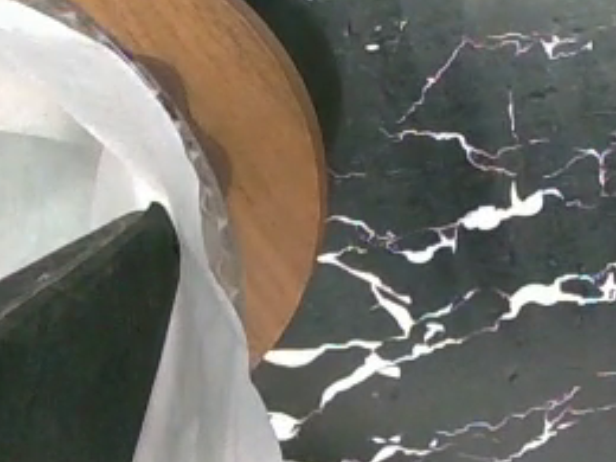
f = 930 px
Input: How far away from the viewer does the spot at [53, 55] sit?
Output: 15.5 centimeters, roughly.
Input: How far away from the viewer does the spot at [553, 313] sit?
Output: 32.8 centimeters, roughly.
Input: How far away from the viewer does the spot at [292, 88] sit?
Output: 17.6 centimeters, roughly.
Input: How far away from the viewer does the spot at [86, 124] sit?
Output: 15.8 centimeters, roughly.
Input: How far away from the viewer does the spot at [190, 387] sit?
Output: 16.3 centimeters, roughly.
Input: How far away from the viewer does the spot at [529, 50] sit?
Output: 30.3 centimeters, roughly.
